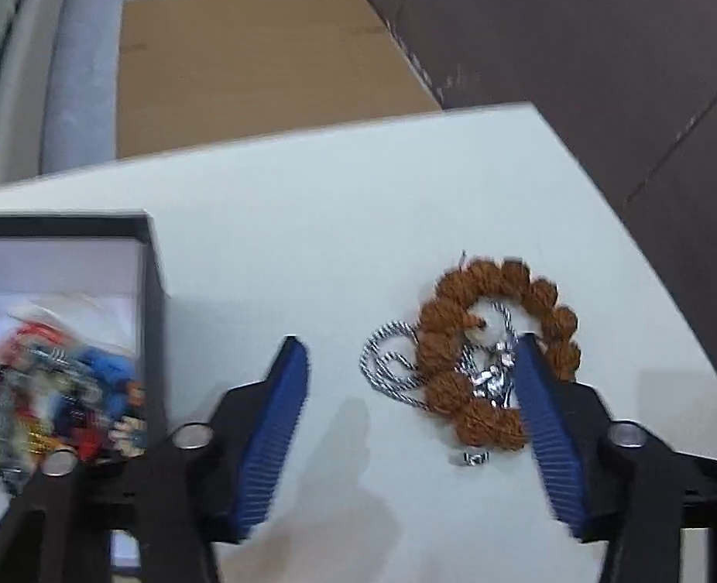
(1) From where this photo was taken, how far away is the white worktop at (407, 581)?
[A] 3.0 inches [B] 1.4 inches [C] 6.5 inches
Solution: C
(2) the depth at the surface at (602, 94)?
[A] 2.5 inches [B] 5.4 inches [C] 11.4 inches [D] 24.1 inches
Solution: D
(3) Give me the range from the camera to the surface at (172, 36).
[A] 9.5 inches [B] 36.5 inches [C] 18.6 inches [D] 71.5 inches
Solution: B
